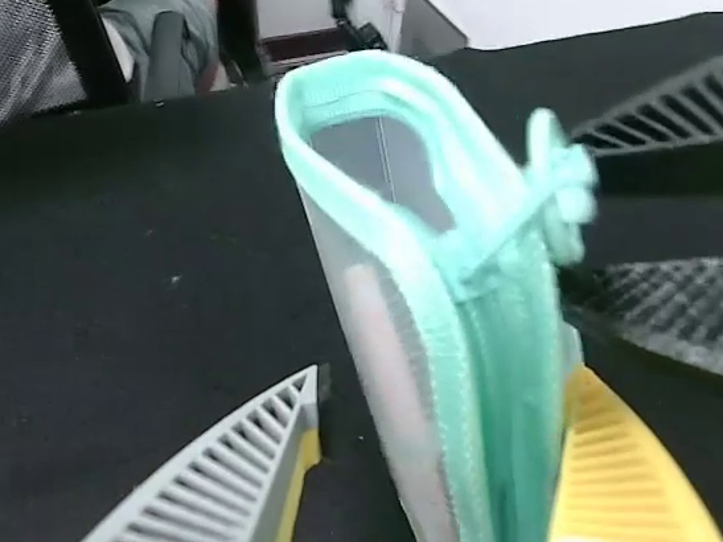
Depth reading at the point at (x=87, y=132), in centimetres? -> 43
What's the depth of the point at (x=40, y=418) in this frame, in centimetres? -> 30
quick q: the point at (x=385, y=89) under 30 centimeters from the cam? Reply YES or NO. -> YES
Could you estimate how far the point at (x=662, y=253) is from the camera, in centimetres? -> 39
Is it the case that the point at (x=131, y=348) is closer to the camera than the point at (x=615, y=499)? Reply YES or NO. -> NO
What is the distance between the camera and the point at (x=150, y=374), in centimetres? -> 32
